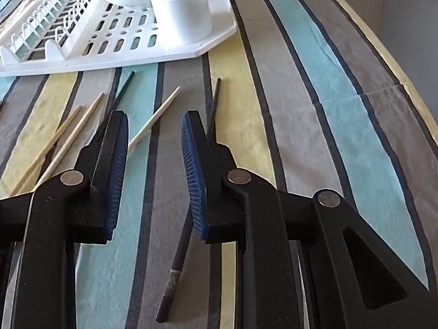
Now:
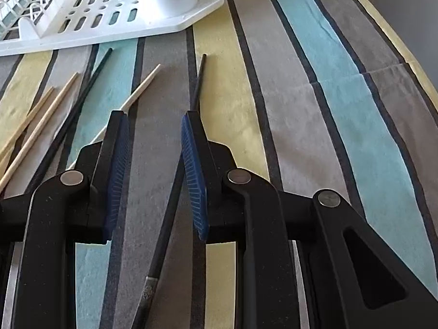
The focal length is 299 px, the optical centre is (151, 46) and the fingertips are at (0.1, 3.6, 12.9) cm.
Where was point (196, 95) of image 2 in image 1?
[212, 115]
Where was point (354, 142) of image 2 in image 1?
[351, 155]
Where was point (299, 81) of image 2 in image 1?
[302, 102]
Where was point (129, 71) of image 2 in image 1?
[151, 92]
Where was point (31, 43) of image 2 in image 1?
[57, 64]
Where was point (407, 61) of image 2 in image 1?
[401, 83]
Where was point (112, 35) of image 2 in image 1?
[134, 59]
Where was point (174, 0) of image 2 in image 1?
[191, 28]
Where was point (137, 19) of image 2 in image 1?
[156, 45]
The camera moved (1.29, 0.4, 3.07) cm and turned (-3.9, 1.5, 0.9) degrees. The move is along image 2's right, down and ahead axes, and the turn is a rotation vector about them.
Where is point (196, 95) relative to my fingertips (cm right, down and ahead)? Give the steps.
Match in image 1: (212, 115)
Lens distortion: small
With the camera's turn undone = (212, 115) rotated by (3.9, -1.5, -0.9) degrees = (204, 93)
Parallax in x = 204 - 196 = 8 px, too small to triangulate
Depth by eye ~ 23.5 cm
Right of the camera = (x - centre x) * depth / focal length = (196 - 151) * 23.5 / 299 = 3.5 cm
Down from the camera = (y - centre y) * depth / focal length = (95 - 46) * 23.5 / 299 = 3.9 cm
From the fingertips = (right, down, depth) - fingertips = (3.5, 3.9, 23.5) - (0.1, 3.6, 12.9) = (3.4, 0.3, 10.6) cm
If I closed now, would that point be between the fingertips? no
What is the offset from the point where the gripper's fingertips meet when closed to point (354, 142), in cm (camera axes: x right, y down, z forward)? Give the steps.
Match in image 1: (351, 155)
Lens distortion: too large to triangulate
Depth by eye ~ 16.2 cm
Right of the camera ~ 13.9 cm
Down from the camera ~ 6.6 cm
From the fingertips = (right, down, depth) - fingertips = (13.9, 6.6, 16.2) - (0.1, 3.6, 12.9) = (13.8, 3.0, 3.3) cm
If I closed now, would that point be between the fingertips? no
